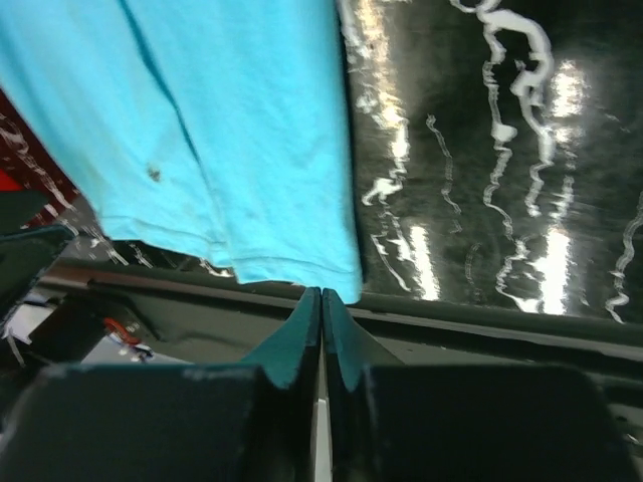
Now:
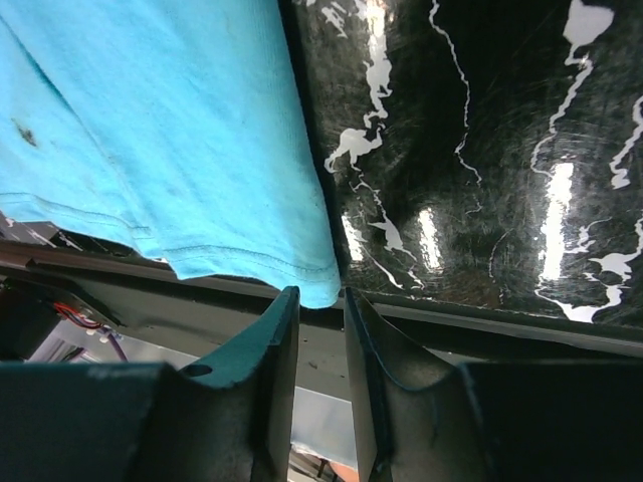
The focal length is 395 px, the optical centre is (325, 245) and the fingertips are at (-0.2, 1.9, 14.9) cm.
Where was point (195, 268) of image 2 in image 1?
[253, 275]
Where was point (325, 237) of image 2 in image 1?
[355, 249]
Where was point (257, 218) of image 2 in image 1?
[308, 235]
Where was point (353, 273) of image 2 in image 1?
[373, 279]
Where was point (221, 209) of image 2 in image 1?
[283, 228]
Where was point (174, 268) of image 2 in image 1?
[237, 274]
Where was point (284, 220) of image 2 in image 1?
[328, 237]
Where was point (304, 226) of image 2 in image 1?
[341, 241]
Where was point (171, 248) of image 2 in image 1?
[238, 258]
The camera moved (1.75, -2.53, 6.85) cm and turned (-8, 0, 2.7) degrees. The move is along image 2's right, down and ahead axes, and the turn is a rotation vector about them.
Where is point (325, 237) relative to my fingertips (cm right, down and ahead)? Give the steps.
In image 1: (355, 249)
Lens distortion: small
Corrected for the turn = (355, 249) rotated by (8, 0, -2.7) degrees = (354, 192)
Disparity in y = 192 − 237 = -45 px
Pixels from centre = 192 − 245 = -53 px
Depth = (focal length × move down − pixels from centre × move ahead) / disparity = (395 × (-2.53) − (-53) × 6.85) / (-45) = (-999.35 − (-363.05)) / (-45) = -636.3 / (-45) = 14.1 cm
Right of the camera = (x − centre x) × depth / focal length = (325 − 325) × 14.1 / 395 = 0.0 cm
Down from the camera = (y − centre y) × depth / focal length = (237 − 245) × 14.1 / 395 = -0.3 cm
From the fingertips = (right, down, depth) − fingertips = (0.0, -0.3, 14.1) − (-0.2, 1.9, 14.9) = (0.2, -2.2, -0.8) cm
Between the fingers? no
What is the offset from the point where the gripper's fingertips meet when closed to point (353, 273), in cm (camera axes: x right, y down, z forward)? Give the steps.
In image 1: (373, 279)
Lens distortion: small
Corrected for the turn = (373, 279) rotated by (8, 0, -2.7) degrees = (373, 221)
Disparity in y = 221 − 273 = -52 px
Pixels from centre = 221 − 245 = -24 px
Depth = (focal length × move down − pixels from centre × move ahead) / disparity = (395 × (-2.53) − (-24) × 6.85) / (-52) = (-999.35 − (-164.4)) / (-52) = -834.95 / (-52) = 16.1 cm
Right of the camera = (x − centre x) × depth / focal length = (353 − 325) × 16.1 / 395 = 1.1 cm
Down from the camera = (y − centre y) × depth / focal length = (273 − 245) × 16.1 / 395 = 1.1 cm
From the fingertips = (right, down, depth) − fingertips = (1.1, 1.1, 16.1) − (-0.2, 1.9, 14.9) = (1.3, -0.8, 1.2) cm
Between the fingers? maybe
